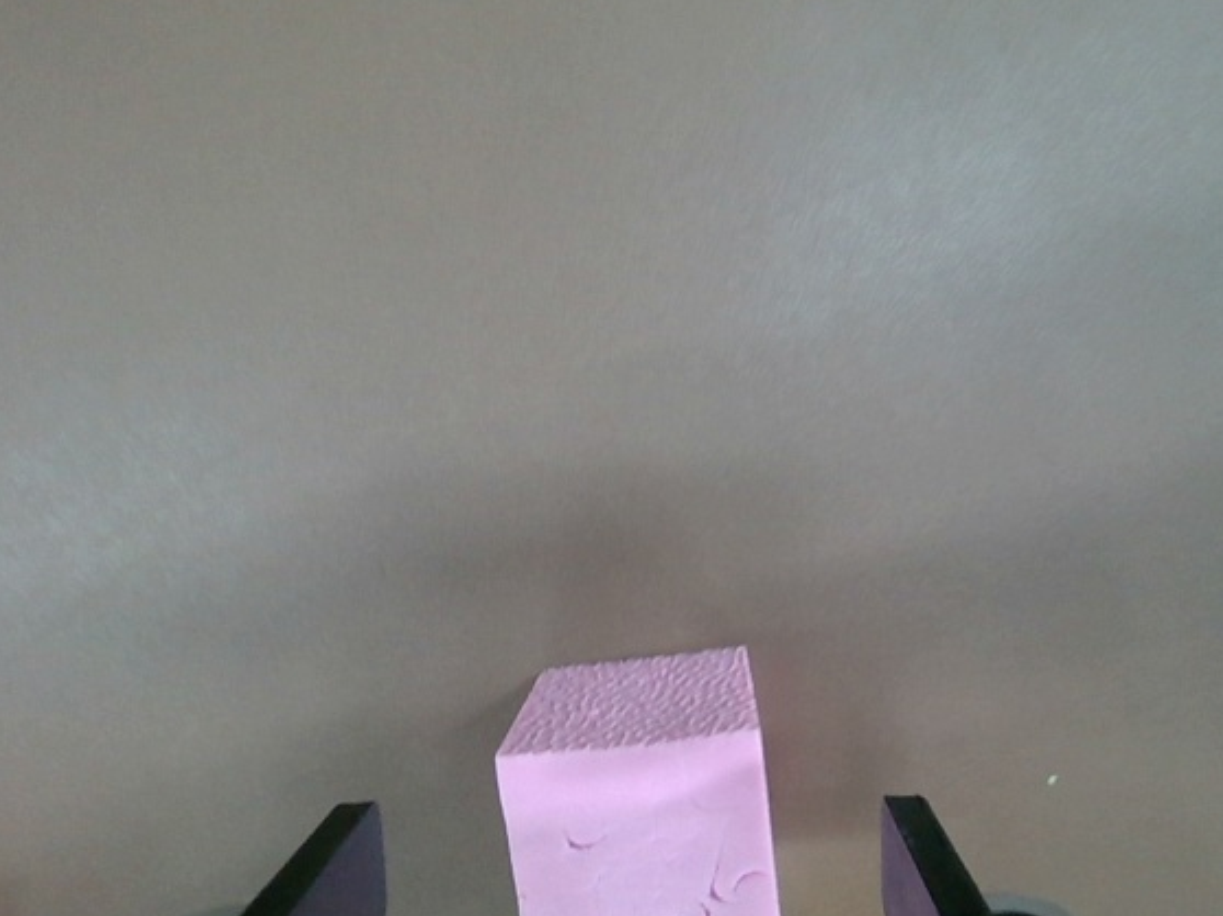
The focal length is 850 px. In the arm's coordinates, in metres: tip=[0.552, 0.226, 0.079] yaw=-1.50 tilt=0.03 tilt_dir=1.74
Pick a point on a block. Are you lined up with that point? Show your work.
Block: at (632, 774)
Going straight down, the gripper lands at: (643, 761)
Offset right in the picture ≈ -0.003 m
Offset up in the picture ≈ -0.003 m
Picture right, in the arm's axes = (cos(yaw), sin(yaw)) = (cos(-1.50), sin(-1.50)) = (0.071, -0.997)
Picture up, in the arm's axes = (-sin(yaw), cos(yaw)) = (0.997, 0.071)
Move = offset right * picture right + offset up * picture up = -0.003 * (0.071, -0.997) + (-0.003) * (0.997, 0.071) = (-0.003, 0.003) m
Target = tip + move = (0.552, 0.226) + (-0.003, 0.003) = (0.549, 0.229) m
Length of the move = sqrt((-0.003)^2 + 0.003^2) = 0.004 m
Lined up (within 0.02 m)? 0.004 < 0.02, so yes
